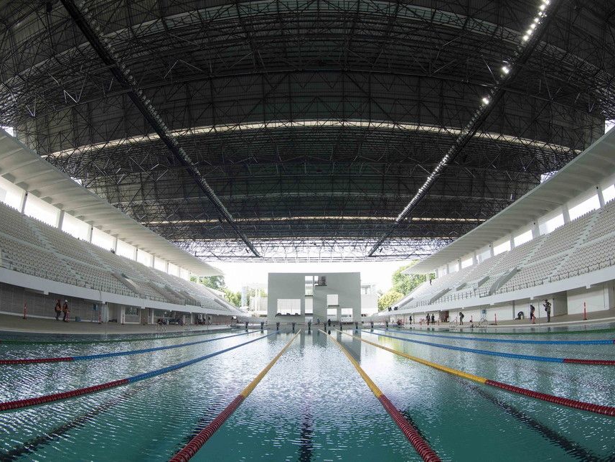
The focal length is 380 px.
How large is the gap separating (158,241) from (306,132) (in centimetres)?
2241

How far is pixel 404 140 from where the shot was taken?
22.8 meters

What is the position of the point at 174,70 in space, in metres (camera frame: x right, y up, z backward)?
(-6.56, 7.89, -18.45)

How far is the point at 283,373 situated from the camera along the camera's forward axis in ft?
22.2

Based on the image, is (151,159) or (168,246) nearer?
(151,159)

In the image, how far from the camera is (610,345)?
917cm

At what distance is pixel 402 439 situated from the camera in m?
3.09

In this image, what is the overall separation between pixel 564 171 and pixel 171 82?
72.2ft

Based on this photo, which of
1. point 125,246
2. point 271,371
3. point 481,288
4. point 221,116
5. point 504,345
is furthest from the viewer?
point 125,246

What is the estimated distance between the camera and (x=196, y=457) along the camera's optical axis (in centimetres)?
264

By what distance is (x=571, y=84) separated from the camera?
1769 centimetres

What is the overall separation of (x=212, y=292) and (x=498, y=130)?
159ft

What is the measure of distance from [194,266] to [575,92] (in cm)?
4511

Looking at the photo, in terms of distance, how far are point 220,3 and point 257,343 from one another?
1373 centimetres

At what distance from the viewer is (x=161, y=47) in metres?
16.8

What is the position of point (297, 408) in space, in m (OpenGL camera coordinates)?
(-0.11, -1.92, -4.10)

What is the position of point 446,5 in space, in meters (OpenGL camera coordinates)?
(5.66, 9.17, -15.52)

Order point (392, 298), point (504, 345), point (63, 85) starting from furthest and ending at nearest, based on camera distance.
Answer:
point (392, 298), point (63, 85), point (504, 345)

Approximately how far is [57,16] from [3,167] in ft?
34.3

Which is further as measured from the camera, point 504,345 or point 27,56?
point 27,56

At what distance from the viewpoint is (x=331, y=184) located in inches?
1121

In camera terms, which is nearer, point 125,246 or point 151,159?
point 151,159

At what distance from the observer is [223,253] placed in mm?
46547
